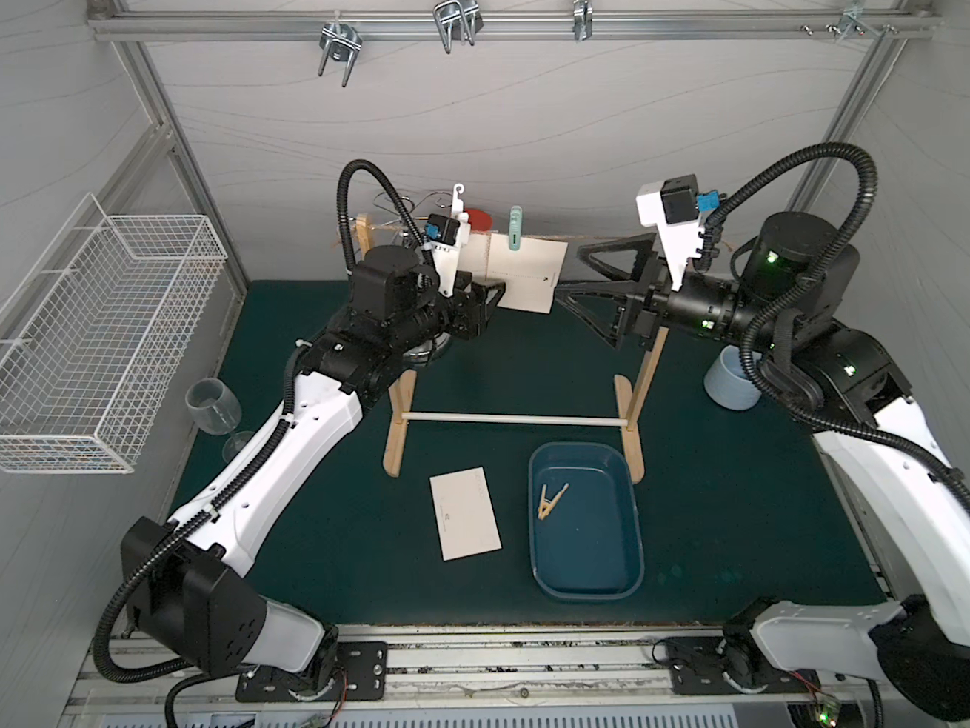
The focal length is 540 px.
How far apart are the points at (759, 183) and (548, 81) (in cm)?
59.1
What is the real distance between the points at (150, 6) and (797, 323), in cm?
97.3
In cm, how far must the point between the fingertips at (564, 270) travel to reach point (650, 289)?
10.0
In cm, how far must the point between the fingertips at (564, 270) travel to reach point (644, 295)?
10.5
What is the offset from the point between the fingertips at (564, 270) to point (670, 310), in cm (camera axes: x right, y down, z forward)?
8.8, 4.3, -5.3
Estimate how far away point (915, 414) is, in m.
0.426
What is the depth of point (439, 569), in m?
0.852
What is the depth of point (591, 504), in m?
0.900
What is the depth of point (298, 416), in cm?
49.2
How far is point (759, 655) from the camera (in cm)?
65.3
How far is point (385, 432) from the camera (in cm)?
98.2
